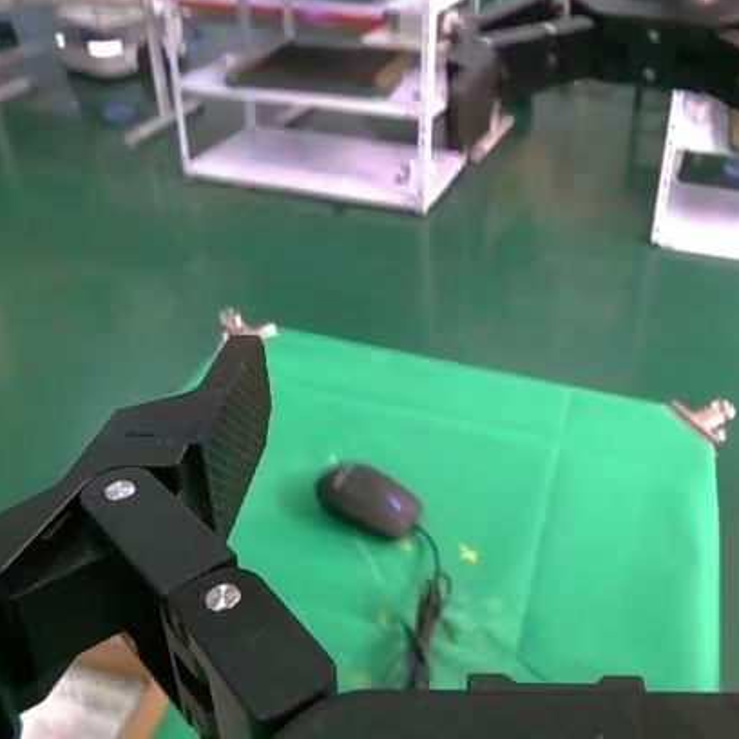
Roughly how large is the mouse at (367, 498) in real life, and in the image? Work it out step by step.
Physical size ≈ 9.6 cm
Endpoints: (322, 476), (415, 523)
Size in the image = √((415 - 322)² + (523 - 476)²) = 104 px
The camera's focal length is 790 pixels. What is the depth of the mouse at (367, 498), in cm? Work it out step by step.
Distance = focal length × physical size / size in the image = 790 × 9.6 / 104 = 72.9 cm
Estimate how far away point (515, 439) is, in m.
0.811
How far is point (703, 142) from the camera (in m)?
2.401
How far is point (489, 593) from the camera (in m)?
0.659
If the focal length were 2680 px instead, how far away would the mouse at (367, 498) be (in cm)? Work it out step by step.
Distance = focal length × physical size / size in the image = 2680 × 9.6 / 104 = 247.4 cm
